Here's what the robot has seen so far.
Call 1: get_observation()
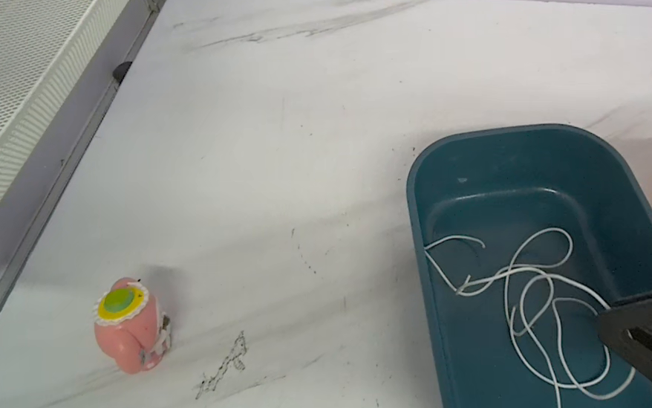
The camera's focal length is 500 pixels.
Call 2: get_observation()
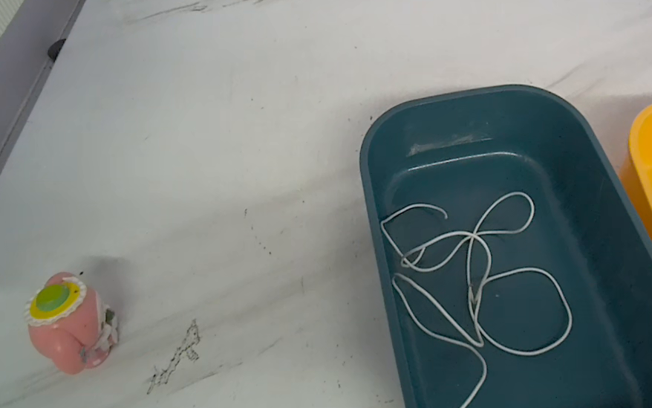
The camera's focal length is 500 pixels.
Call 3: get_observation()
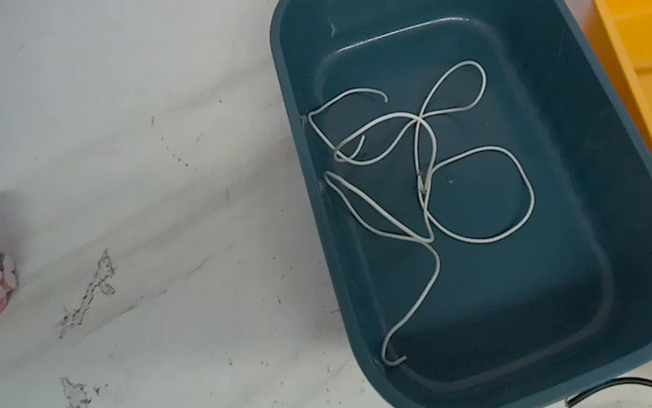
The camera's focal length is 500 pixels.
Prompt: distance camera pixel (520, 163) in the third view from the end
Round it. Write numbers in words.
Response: Thirty-eight centimetres

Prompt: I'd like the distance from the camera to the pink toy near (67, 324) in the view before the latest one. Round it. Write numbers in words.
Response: Thirty-two centimetres

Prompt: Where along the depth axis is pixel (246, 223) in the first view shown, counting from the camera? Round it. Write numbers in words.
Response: Forty-three centimetres

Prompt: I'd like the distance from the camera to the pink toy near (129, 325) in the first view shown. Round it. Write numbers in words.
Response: Thirty-three centimetres

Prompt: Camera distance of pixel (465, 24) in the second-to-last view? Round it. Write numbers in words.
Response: Forty-seven centimetres

